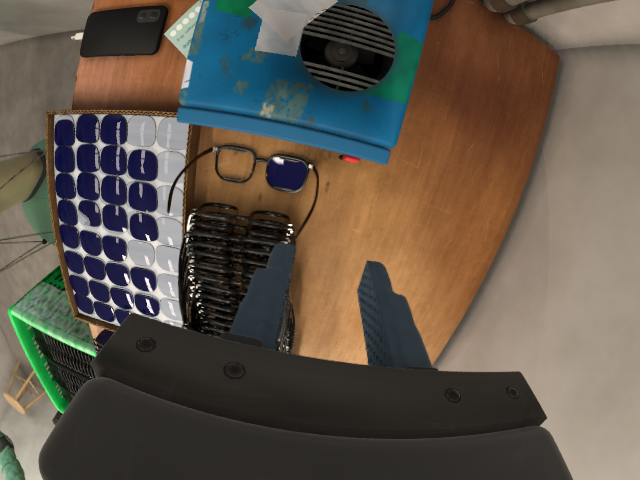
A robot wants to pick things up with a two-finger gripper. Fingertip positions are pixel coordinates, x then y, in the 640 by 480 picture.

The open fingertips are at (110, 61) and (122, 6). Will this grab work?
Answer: Yes

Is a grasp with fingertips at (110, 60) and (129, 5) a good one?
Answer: Yes

